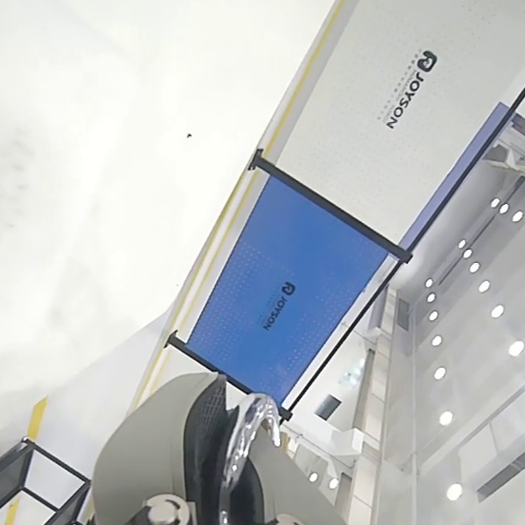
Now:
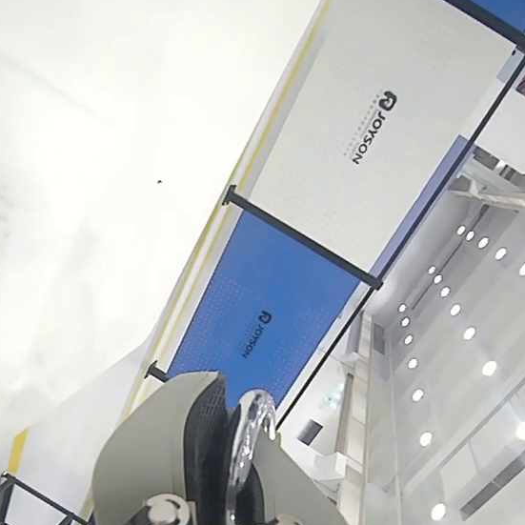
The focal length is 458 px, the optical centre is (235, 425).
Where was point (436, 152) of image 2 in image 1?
[475, 120]
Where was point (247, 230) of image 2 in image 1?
[273, 196]
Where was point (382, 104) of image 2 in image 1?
[421, 64]
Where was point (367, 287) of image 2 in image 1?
[395, 260]
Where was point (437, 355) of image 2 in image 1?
[463, 333]
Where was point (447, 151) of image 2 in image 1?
[486, 119]
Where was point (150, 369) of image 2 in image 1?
[169, 338]
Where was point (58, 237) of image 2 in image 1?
[79, 192]
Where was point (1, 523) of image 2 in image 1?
[21, 488]
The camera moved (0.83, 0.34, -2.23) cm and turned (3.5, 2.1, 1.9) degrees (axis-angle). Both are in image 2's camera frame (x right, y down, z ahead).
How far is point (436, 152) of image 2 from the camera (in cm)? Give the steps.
Same point in image 1: (475, 120)
Lens distortion: too large to triangulate
Depth by eye ~ 275.1 cm
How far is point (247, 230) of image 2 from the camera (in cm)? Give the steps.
Same point in image 1: (273, 196)
Lens distortion: small
Without the rotation = (273, 196) rotated by (-3.5, -2.1, -1.9) degrees = (248, 230)
Disparity in x = 248 - 247 = 1 px, too small to triangulate
Depth by eye ~ 338.5 cm
